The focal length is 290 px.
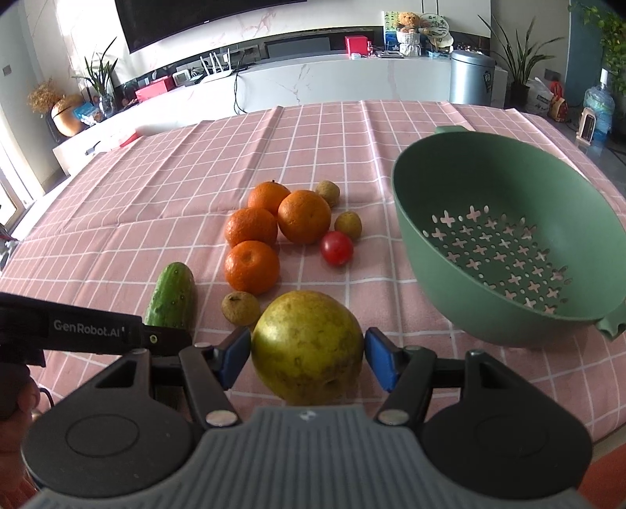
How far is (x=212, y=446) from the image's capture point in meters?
0.046

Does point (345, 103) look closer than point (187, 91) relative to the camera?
Yes

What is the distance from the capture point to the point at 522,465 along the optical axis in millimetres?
34

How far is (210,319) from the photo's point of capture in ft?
0.740

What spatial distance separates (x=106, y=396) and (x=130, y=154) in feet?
2.148

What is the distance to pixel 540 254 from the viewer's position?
216 millimetres

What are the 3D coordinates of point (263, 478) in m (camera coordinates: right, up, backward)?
(-0.008, -0.036, -0.039)

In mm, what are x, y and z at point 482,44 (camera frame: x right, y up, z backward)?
(1149, 1450, -1267)

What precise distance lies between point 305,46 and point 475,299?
1.968 meters

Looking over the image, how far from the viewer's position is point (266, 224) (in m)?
0.240

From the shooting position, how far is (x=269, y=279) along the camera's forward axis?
0.223 m

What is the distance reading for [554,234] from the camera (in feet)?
0.664

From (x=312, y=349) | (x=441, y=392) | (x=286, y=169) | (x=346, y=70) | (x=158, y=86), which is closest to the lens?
(x=312, y=349)

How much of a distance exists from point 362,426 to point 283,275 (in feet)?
0.648

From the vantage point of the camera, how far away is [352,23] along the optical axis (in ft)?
4.354

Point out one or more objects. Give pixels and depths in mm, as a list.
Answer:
- green colander [508,243]: 233 mm
- red tomato [336,247]: 232 mm
- yellow-green pear [307,350]: 111 mm

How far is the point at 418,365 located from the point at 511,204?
0.799 ft

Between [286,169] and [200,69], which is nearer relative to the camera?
[286,169]
